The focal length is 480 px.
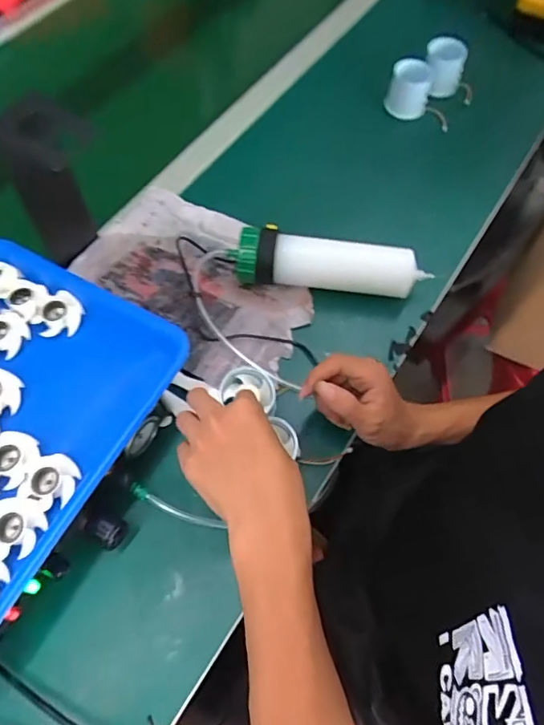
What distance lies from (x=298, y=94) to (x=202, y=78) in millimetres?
493

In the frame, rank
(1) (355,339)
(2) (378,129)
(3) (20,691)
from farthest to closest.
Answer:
(2) (378,129)
(1) (355,339)
(3) (20,691)

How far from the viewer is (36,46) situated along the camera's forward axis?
873mm

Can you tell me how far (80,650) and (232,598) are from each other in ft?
0.431

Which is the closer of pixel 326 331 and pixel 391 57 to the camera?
pixel 326 331

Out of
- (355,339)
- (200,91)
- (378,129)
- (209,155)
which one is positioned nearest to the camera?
(355,339)

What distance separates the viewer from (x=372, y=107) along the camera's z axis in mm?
766

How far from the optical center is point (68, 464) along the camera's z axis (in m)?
0.389

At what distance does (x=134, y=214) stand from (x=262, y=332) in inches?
9.00

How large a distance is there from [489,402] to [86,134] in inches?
36.43

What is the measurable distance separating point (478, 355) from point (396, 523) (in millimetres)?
922

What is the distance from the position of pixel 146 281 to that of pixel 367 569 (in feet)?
1.295

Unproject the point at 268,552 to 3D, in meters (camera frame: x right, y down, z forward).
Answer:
(-0.002, 0.126, 0.315)

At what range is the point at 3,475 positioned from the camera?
386 mm

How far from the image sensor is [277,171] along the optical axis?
69.8 centimetres

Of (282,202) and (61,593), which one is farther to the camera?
(282,202)

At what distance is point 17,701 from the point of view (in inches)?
15.07

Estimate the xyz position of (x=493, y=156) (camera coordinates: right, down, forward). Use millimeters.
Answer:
(364, -338, 784)

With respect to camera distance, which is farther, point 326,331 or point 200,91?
point 200,91

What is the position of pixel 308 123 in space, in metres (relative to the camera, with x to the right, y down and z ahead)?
(0.055, -0.360, 0.718)

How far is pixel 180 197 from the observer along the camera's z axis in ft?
2.007

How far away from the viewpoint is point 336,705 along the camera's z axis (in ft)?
0.950

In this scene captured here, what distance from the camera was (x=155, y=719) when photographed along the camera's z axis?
38.2cm
